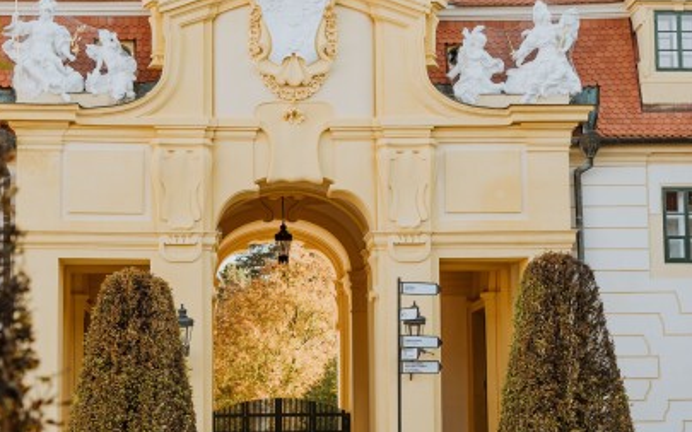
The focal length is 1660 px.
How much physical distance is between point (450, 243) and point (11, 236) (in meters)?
18.3

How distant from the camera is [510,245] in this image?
80.4 ft

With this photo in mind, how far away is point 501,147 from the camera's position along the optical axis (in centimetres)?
2467

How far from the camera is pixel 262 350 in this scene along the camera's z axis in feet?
149

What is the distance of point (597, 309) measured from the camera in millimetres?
18998

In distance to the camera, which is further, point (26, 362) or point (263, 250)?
point (263, 250)

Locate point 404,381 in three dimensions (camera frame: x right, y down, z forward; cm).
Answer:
(84, 240, 2407)

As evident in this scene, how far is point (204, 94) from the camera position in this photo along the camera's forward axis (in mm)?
24286

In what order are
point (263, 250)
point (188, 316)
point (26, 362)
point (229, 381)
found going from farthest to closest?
point (263, 250) → point (229, 381) → point (188, 316) → point (26, 362)

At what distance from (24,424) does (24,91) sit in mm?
18332

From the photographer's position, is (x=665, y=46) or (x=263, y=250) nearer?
(x=665, y=46)

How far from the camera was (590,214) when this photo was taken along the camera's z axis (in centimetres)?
2571

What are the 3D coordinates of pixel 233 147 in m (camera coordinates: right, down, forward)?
(-1.66, -1.01, 24.43)

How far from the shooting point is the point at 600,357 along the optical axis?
18708 mm

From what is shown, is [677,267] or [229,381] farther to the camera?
[229,381]

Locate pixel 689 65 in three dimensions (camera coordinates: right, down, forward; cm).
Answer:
(546, -239, 2651)

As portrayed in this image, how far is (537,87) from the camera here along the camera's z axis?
81.1ft

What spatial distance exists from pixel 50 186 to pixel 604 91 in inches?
348

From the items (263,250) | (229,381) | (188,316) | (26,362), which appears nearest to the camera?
(26,362)

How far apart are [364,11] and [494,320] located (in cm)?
559

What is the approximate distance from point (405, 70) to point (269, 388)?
72.7 ft

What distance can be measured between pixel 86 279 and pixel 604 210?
8.61 m

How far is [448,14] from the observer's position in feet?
87.9
